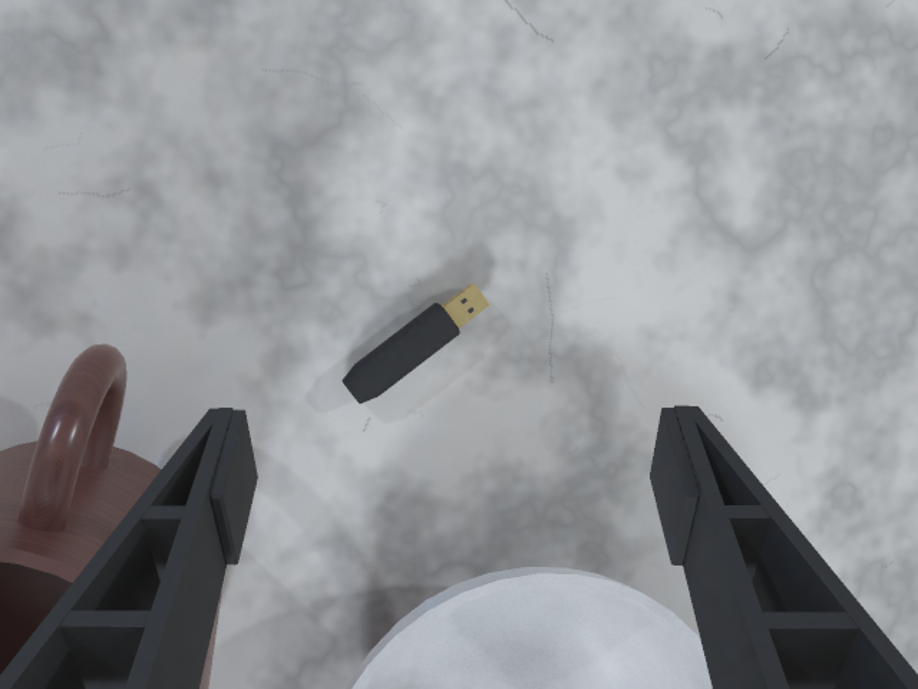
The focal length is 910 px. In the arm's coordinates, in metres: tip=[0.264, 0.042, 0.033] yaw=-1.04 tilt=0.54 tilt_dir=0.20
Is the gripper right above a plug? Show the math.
Plug: pixel (413, 345)
Going straight down, the gripper lands at: (373, 346)
Gap right in the picture ≈ 0.011 m
Gap up in the picture ≈ 0.001 m
Picture right, in the arm's axes = (cos(yaw), sin(yaw)) = (cos(-1.04), sin(-1.04)) = (0.506, -0.862)
Picture up, in the arm's axes = (-sin(yaw), cos(yaw)) = (0.862, 0.506)
Move = gap right × picture right + gap up × picture up = 0.011 × (0.506, -0.862) + 0.001 × (0.862, 0.506) = (0.006, -0.009) m
Goal = tip + move = (0.264, 0.042) + (0.006, -0.009) = (0.270, 0.033) m
Distance to move = √(0.006² + (-0.009)²) = 0.011 m
Lined up (within 0.02 m)? 0.011 < 0.02, so yes
